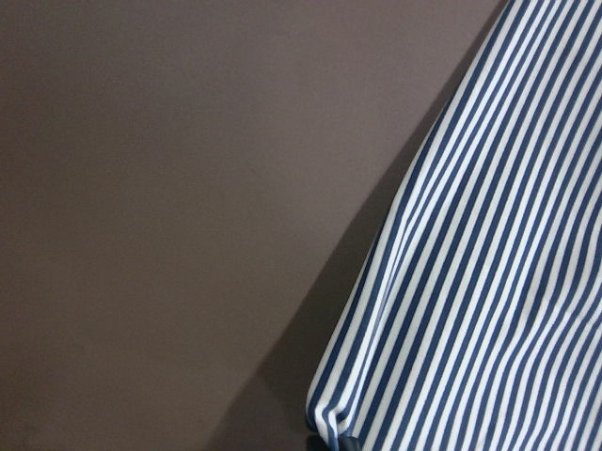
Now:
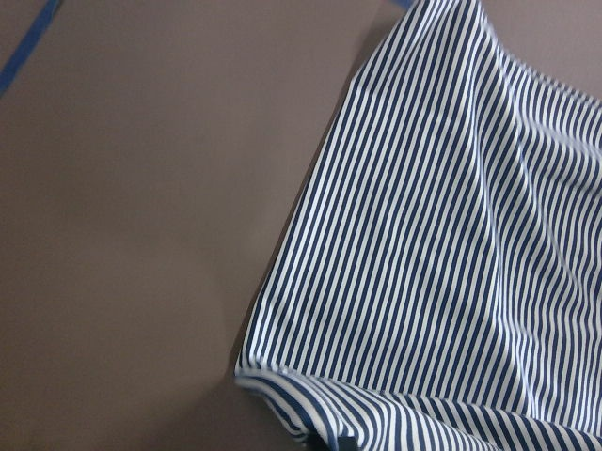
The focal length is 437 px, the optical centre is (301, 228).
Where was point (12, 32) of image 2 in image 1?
out of view
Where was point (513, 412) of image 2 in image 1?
out of view
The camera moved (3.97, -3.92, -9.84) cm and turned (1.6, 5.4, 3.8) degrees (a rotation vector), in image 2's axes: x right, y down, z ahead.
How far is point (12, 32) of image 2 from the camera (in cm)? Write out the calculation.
Match in image 1: out of view, so can't triangulate
Depth by eye ≈ 29.6 cm
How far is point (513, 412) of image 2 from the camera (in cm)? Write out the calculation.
Match in image 1: out of view, so can't triangulate
Depth by eye ≈ 29.9 cm
